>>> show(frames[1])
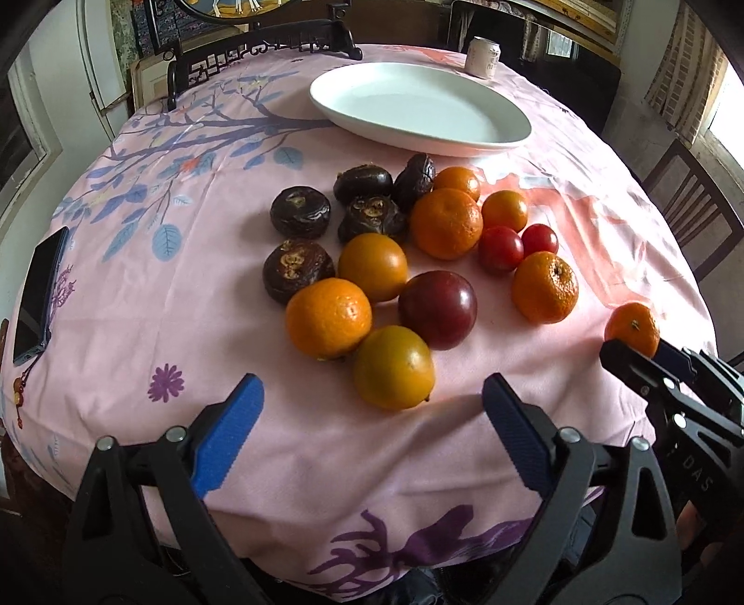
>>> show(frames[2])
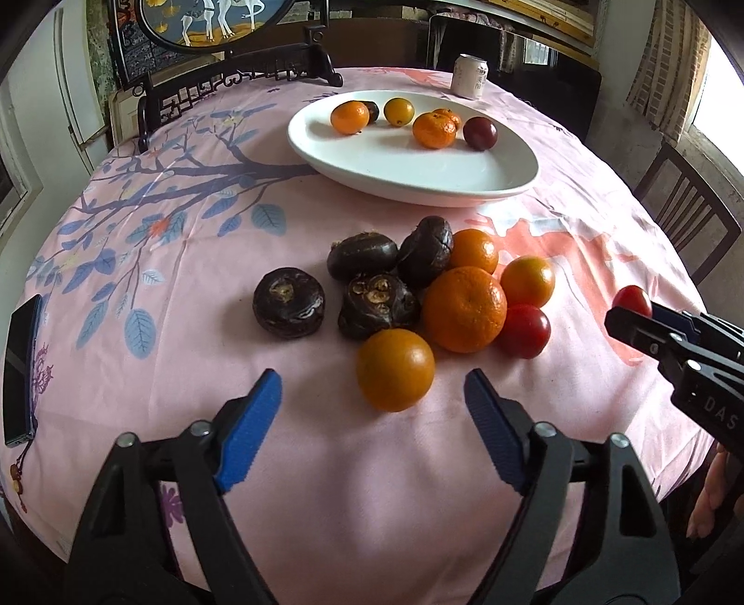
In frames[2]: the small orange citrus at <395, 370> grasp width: 3.5 cm
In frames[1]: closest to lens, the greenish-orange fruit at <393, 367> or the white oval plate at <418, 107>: the greenish-orange fruit
